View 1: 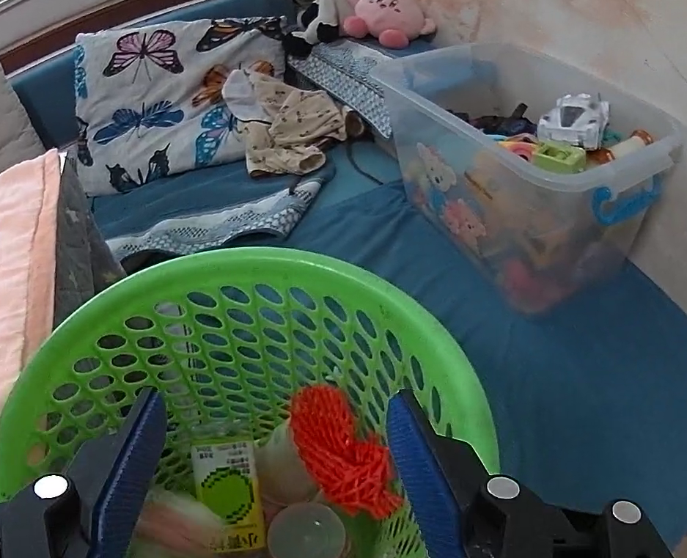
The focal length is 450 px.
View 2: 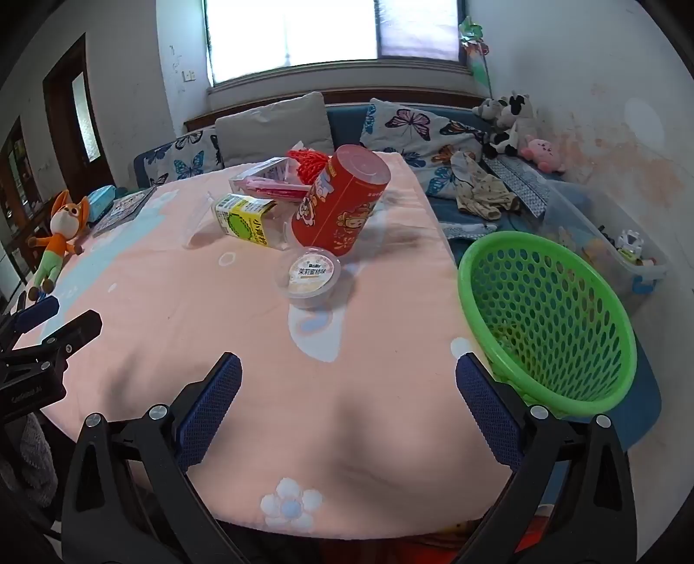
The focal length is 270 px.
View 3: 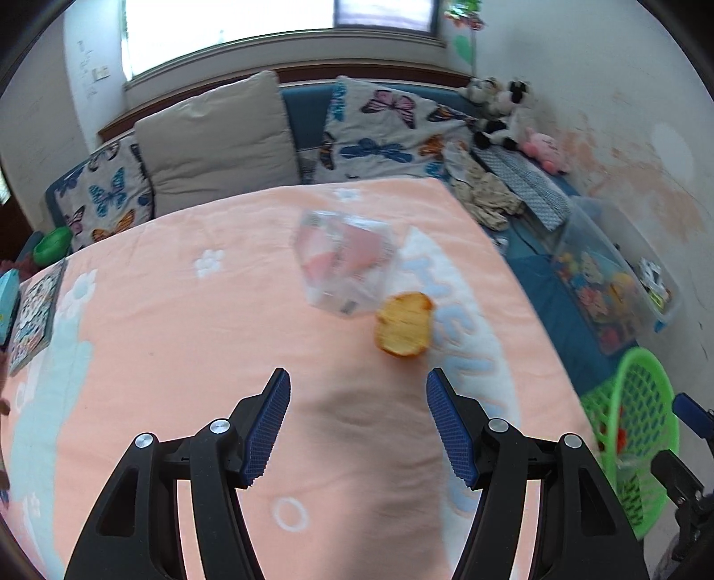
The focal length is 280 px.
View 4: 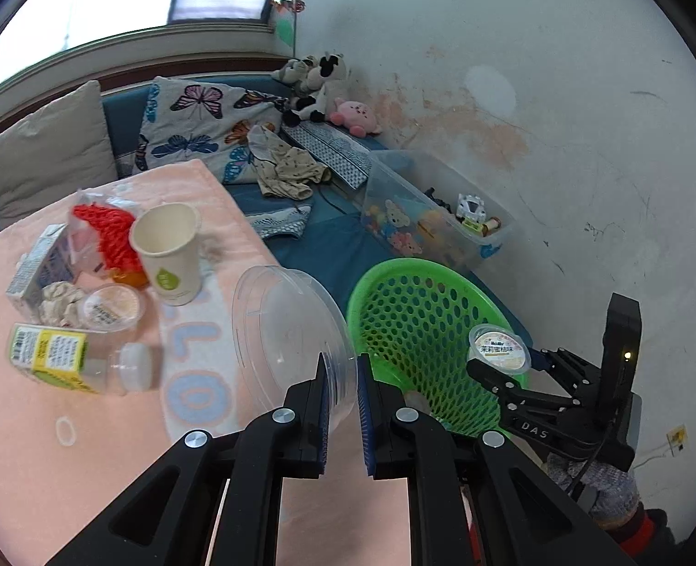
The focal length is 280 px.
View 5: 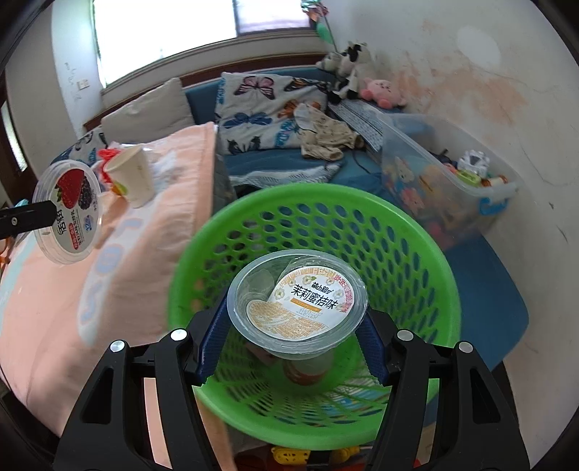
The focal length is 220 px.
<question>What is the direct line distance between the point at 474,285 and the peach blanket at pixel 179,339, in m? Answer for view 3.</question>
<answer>0.314 metres</answer>
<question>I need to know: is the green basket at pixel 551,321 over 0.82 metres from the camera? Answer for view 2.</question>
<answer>no</answer>
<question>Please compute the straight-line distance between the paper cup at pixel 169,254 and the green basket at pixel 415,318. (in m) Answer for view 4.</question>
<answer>0.377 metres</answer>
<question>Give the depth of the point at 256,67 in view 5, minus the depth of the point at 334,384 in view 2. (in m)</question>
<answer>0.989 metres</answer>
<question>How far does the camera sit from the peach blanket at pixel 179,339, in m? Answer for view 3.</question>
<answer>0.231 metres</answer>
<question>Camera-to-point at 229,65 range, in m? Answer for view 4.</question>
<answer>1.048 metres</answer>
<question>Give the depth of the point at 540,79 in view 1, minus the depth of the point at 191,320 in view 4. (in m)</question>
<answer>0.458 metres</answer>
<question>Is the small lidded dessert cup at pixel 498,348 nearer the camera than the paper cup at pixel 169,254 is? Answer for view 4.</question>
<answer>no</answer>
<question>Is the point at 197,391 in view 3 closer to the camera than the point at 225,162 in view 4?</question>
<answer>yes</answer>
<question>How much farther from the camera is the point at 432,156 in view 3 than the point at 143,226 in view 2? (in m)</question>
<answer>0.424 metres</answer>
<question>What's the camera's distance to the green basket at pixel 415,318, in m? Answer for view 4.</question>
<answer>0.460 metres</answer>
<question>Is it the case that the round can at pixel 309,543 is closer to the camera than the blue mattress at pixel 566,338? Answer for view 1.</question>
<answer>yes</answer>
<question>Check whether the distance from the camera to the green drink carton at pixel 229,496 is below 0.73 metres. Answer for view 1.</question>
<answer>yes</answer>
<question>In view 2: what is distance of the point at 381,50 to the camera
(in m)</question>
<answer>1.454 metres</answer>
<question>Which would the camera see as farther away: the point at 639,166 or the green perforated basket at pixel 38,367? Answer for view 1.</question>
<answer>the point at 639,166</answer>
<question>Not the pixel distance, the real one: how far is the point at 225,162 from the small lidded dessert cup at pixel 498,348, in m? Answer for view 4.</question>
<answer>1.022 metres</answer>
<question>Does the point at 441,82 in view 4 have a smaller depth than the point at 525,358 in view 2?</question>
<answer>no</answer>
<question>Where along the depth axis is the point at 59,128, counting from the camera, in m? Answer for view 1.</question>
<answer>1.060 metres</answer>
